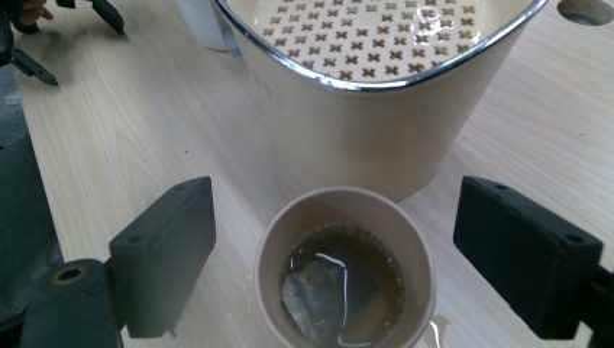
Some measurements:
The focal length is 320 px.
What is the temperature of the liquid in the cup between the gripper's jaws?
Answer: Can't tell from the photo.
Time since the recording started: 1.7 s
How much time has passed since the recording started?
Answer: 1.7 seconds have passed since the recording started.
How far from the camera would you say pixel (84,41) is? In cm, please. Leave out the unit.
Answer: 37.5
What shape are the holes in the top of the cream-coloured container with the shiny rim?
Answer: The holes are shaped like small crosses.
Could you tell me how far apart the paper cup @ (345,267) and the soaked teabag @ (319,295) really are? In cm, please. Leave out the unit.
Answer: 1.9
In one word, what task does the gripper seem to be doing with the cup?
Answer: Grasping
